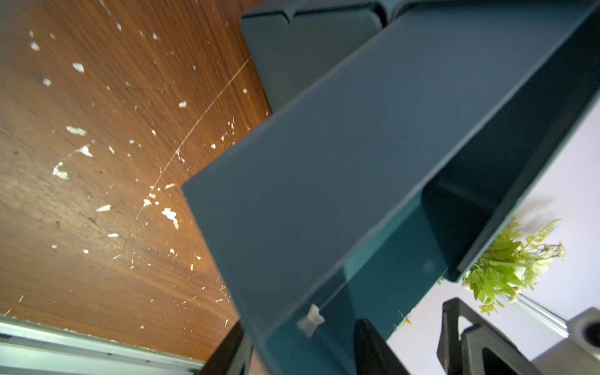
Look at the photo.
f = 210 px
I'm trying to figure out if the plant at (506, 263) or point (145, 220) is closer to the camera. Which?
point (145, 220)
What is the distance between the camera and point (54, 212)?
16.6 centimetres
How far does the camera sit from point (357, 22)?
10.6 centimetres
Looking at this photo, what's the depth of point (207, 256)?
28.7 centimetres
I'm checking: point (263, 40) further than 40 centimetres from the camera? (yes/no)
no
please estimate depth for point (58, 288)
19.0 centimetres
